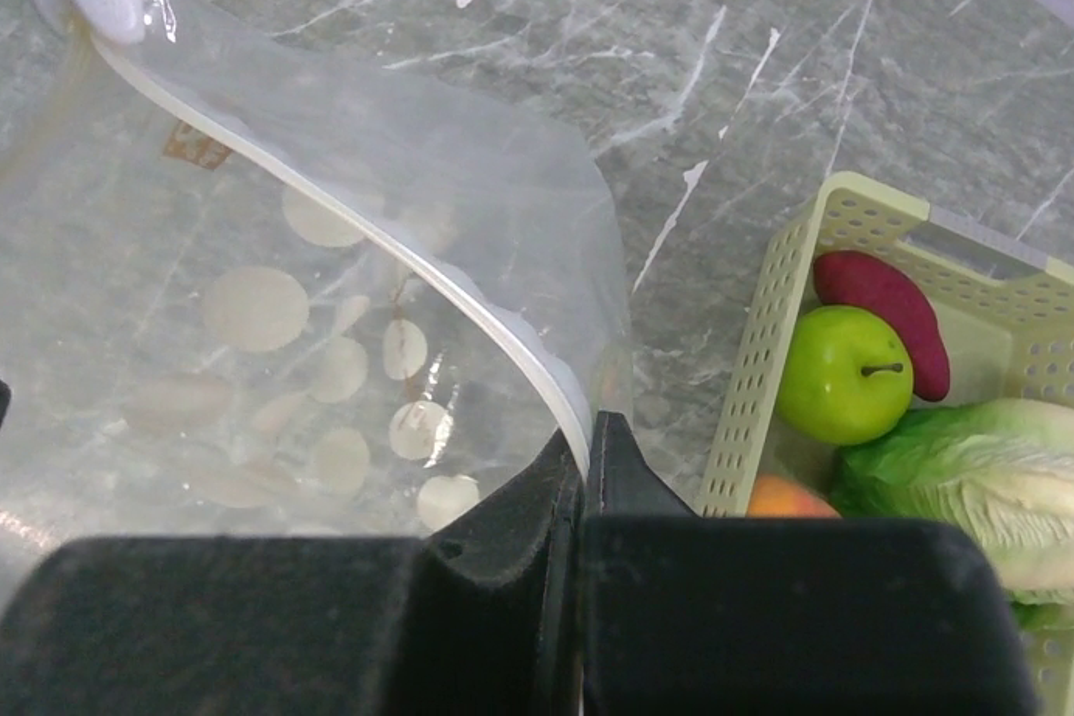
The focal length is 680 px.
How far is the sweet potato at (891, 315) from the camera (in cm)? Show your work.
True span ≈ 10.5 cm
Endpoints: (828, 253), (950, 373)
Span in pixels = √((950 − 828)² + (373 − 253)²) = 171 px
Depth = focal length × true span / span in pixels = 680 × 10.5 / 171 = 41.8 cm
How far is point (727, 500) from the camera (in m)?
0.34
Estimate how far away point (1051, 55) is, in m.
0.51
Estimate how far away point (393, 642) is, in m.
0.03
